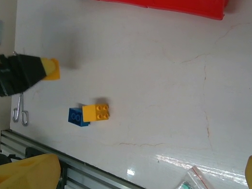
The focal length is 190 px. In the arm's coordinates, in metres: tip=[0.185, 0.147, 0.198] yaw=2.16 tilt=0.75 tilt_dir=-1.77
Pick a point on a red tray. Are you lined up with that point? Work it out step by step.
Red tray: pixel (180, 4)
Going straight down, the gripper lands at: (229, 127)
Offset right in the image: about -0.055 m
Offset up in the image: about 0.166 m
Image right, in the arm's axes = (cos(yaw), sin(yaw)) = (cos(2.16), sin(2.16)) = (-0.556, 0.831)
Image up, in the arm's axes = (-sin(yaw), cos(yaw)) = (-0.831, -0.556)
Move = offset right * image right + offset up * image up = -0.055 * (-0.556, 0.831) + 0.166 * (-0.831, -0.556) = (-0.107, -0.138) m
Goal = tip + move = (0.185, 0.147) + (-0.107, -0.138) = (0.078, 0.009) m
Distance to move = sqrt((-0.107)^2 + (-0.138)^2) = 0.175 m
Lined up (within 0.02 m)? 0.175 >= 0.02, so no
